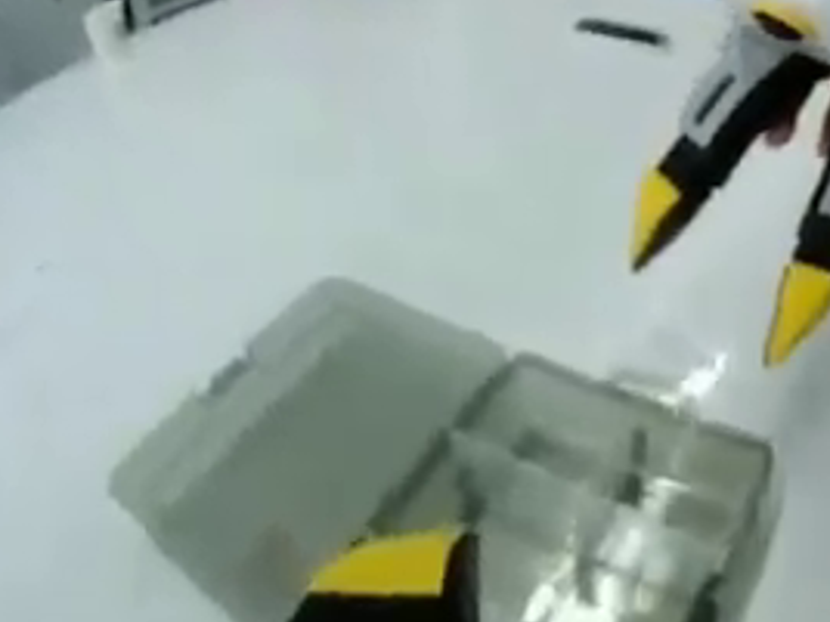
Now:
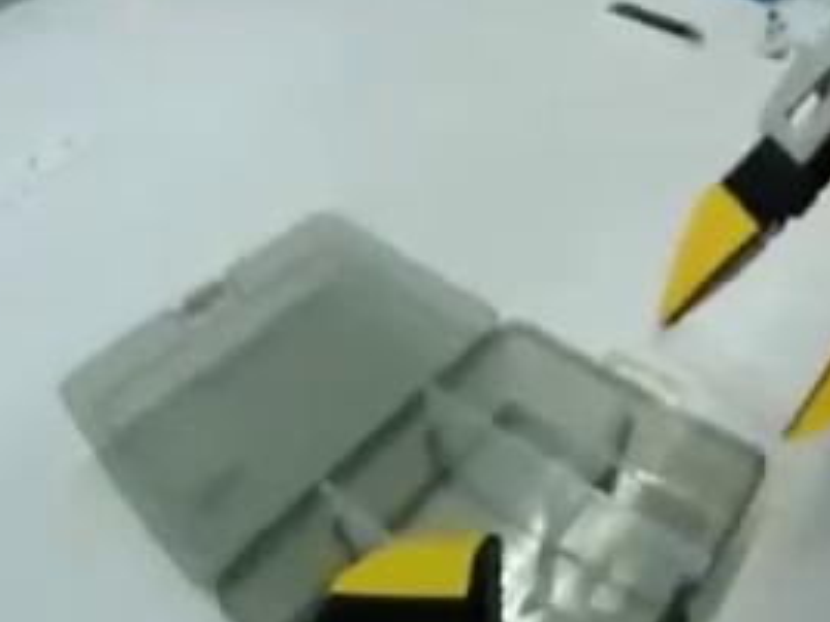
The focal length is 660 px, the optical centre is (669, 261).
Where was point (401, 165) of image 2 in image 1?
[393, 217]
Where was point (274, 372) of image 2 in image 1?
[304, 436]
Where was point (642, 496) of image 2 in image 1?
[666, 502]
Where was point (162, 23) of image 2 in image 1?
[142, 109]
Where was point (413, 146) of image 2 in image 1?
[403, 197]
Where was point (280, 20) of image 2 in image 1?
[256, 89]
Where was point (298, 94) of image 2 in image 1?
[285, 161]
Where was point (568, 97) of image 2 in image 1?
[545, 123]
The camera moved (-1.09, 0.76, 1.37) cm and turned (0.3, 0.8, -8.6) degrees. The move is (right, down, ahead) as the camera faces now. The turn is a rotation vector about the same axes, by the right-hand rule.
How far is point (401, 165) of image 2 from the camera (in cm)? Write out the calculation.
Same point in image 1: (393, 217)
Lens distortion: too large to triangulate
Depth by eye: about 40.9 cm
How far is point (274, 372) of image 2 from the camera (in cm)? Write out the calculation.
Same point in image 1: (304, 436)
Lens distortion: too large to triangulate
Depth by eye: about 24.8 cm
